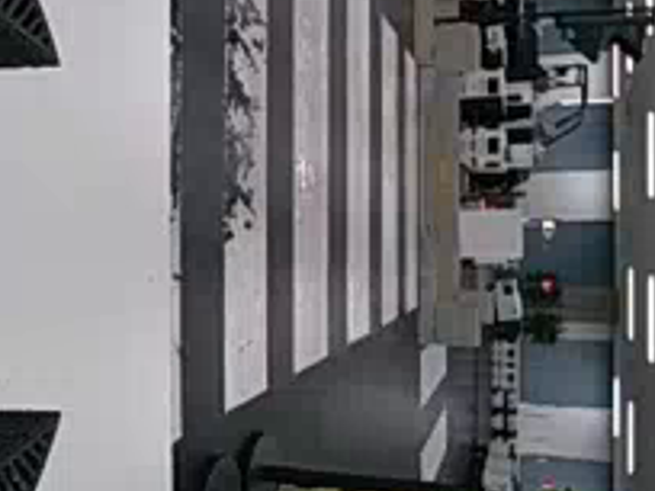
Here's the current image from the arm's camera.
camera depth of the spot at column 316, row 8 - 351 cm.
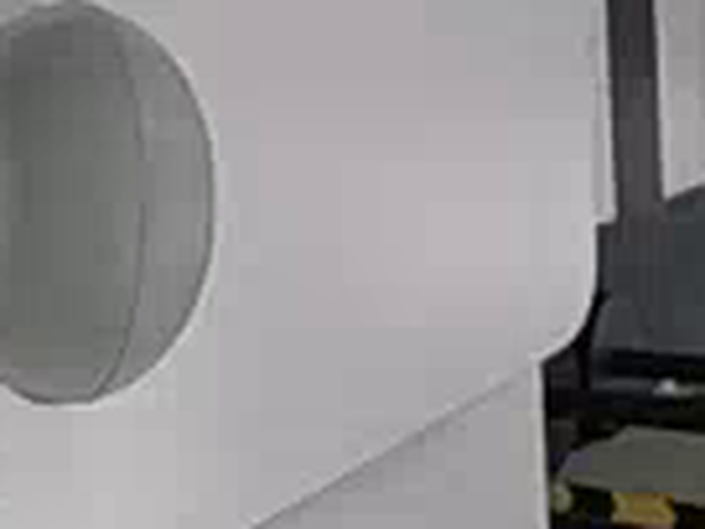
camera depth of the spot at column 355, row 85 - 36 cm.
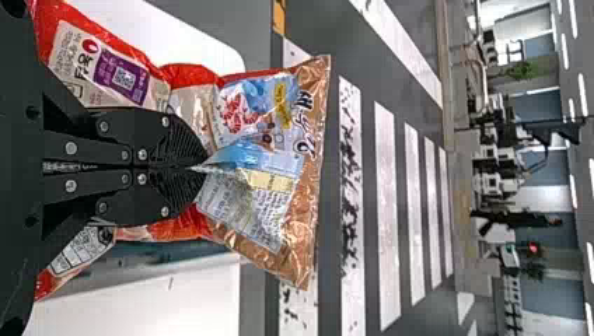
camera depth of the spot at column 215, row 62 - 56 cm.
